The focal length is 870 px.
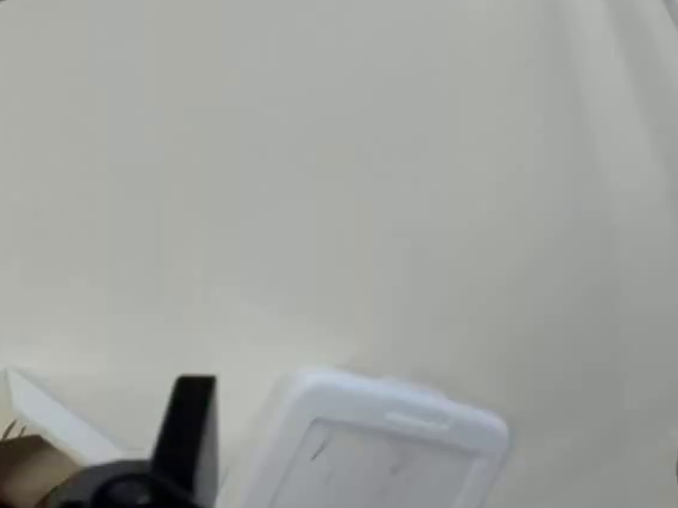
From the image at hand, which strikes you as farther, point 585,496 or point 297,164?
point 585,496

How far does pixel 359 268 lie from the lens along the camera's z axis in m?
0.511

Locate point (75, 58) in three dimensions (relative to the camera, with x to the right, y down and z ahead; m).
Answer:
(-0.130, -0.096, 0.428)

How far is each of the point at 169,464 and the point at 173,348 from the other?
362 millimetres

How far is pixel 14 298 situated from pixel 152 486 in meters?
0.355

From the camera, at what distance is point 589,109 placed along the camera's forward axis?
1.795 ft

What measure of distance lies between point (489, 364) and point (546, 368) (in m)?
0.044

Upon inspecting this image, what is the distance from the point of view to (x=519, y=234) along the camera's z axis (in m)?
0.548

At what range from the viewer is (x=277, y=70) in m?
0.467

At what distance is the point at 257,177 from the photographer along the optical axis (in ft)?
1.556

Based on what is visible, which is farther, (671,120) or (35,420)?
(671,120)

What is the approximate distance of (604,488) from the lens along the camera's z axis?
0.623 metres

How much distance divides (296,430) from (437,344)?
112mm

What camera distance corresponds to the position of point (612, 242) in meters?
0.577

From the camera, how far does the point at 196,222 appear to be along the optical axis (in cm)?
46.7

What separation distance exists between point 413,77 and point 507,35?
63 mm

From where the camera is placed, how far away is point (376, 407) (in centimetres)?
50.4

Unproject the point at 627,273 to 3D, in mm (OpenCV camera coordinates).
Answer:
(189, 14, 588)

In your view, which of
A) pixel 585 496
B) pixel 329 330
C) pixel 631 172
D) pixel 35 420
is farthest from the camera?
pixel 585 496

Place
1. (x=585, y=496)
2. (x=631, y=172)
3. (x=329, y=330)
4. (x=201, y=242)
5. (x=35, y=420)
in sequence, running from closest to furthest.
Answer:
(x=35, y=420), (x=201, y=242), (x=329, y=330), (x=631, y=172), (x=585, y=496)

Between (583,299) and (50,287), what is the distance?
0.337m

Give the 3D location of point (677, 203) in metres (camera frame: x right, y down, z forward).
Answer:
(0.221, -0.032, 0.591)

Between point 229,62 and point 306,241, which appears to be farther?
point 306,241
